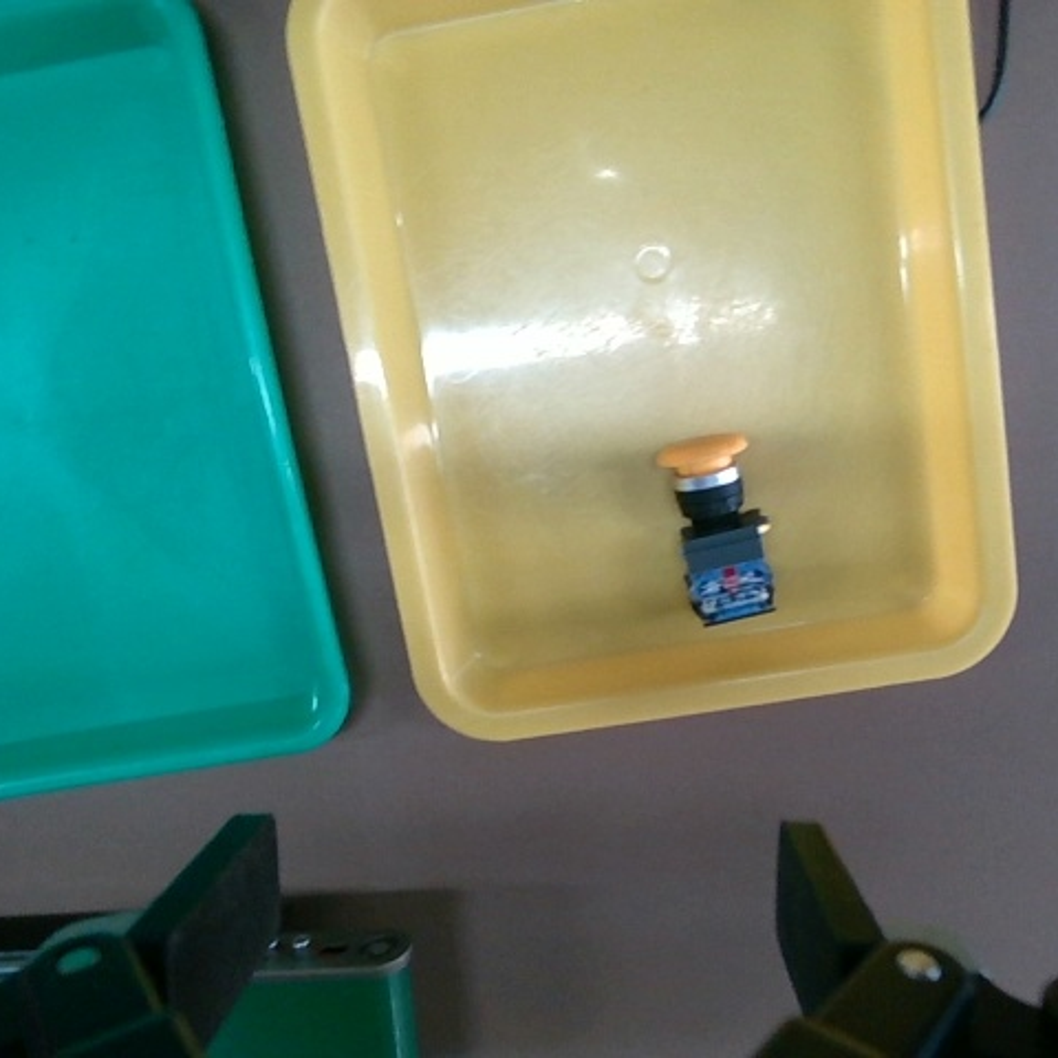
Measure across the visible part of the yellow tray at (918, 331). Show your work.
Real size: about 26.2 cm
Opposite edges: (356, 374), (993, 319)
Size in pixels = sqrt((993 - 356)^2 + (374 - 319)^2) = 639 px
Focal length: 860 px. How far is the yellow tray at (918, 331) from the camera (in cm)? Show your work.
Depth = focal length * real size / size in pixels = 860 * 26.2 / 639 = 35.3 cm
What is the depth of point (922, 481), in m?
0.380
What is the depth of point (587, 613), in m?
0.397
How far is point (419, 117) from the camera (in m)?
0.362
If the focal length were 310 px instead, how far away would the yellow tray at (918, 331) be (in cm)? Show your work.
Depth = focal length * real size / size in pixels = 310 * 26.2 / 639 = 12.7 cm
